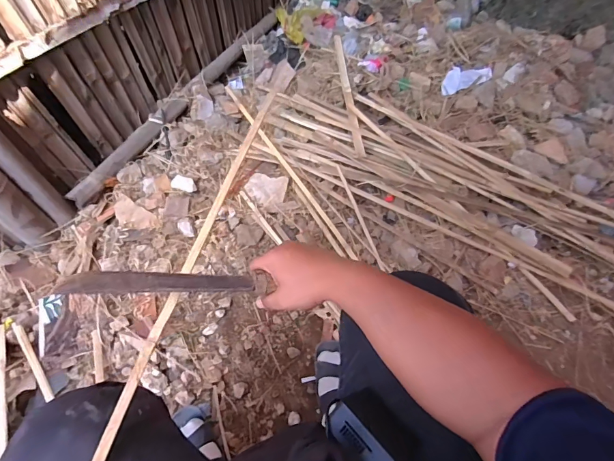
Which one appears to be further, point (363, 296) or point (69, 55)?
point (69, 55)

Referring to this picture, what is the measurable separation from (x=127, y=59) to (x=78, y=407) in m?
0.843

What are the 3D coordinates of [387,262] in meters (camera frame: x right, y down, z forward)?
(0.199, 0.080, 0.949)

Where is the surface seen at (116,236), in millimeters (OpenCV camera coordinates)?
(-447, 15, 895)

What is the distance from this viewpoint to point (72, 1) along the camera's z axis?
788mm

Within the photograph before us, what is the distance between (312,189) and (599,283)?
29.42 inches

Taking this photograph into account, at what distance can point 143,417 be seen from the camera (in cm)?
43.4

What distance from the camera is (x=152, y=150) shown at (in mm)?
1040

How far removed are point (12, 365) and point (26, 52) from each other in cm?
61.2

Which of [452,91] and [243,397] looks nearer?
[243,397]

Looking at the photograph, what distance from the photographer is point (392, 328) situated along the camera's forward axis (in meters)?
0.408

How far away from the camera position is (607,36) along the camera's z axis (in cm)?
134.8

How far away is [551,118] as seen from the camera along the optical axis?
3.793ft

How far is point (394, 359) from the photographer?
15.98 inches

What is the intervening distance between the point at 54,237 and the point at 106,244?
137 millimetres

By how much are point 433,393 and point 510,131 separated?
39.43 inches

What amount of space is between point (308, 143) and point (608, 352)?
0.879m

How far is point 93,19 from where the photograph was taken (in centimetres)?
82.1

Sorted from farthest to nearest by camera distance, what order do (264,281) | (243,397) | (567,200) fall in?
(567,200)
(243,397)
(264,281)

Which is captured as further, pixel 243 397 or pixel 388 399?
pixel 243 397

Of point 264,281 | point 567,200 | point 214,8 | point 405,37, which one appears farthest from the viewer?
point 405,37

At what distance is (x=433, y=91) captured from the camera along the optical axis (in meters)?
1.233

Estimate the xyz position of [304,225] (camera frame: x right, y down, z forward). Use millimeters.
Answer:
(-6, -13, 1001)
